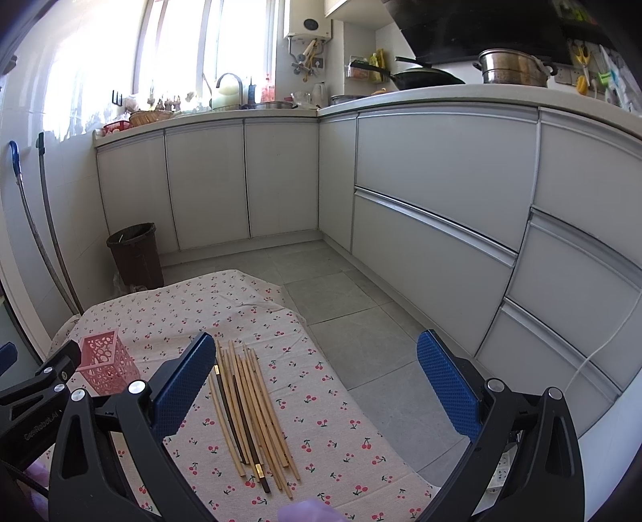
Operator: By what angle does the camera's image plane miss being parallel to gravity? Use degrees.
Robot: 28
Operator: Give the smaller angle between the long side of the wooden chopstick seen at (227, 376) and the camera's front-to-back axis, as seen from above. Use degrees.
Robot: 25
